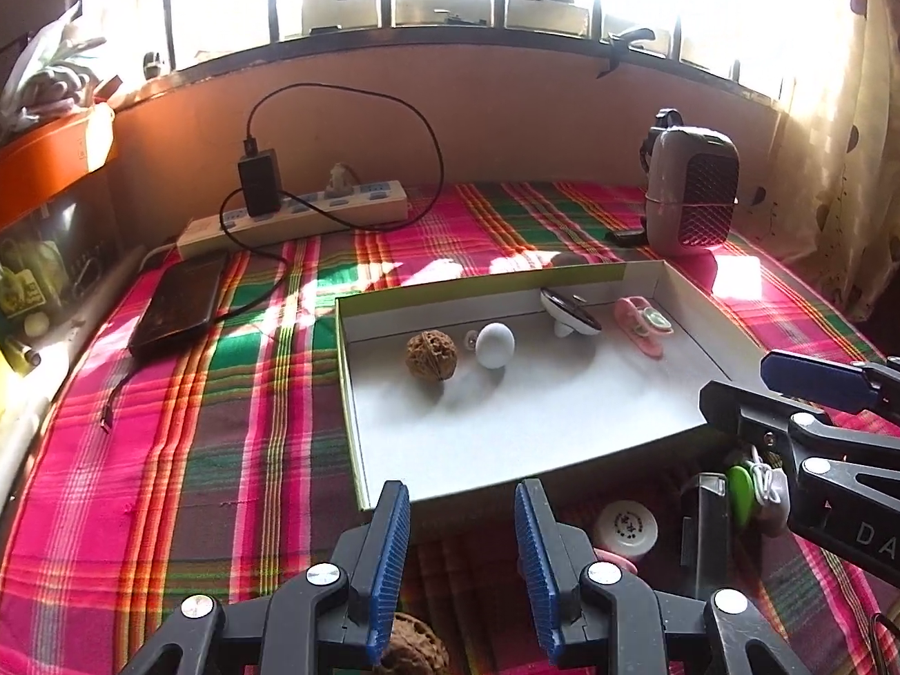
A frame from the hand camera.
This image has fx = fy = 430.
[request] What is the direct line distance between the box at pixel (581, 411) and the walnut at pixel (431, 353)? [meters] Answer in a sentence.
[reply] The real-world distance between the box at pixel (581, 411) and the walnut at pixel (431, 353) is approximately 0.088 meters.
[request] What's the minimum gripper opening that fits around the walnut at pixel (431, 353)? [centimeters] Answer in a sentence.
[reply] The real-world width of the walnut at pixel (431, 353) is close to 2.8 centimeters.
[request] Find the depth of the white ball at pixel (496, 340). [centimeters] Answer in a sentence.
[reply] The z-distance from the camera to the white ball at pixel (496, 340) is 23.7 centimeters.
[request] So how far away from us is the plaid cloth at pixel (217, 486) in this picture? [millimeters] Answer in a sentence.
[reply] In this image, the depth of the plaid cloth at pixel (217, 486) is roughly 189 millimeters.
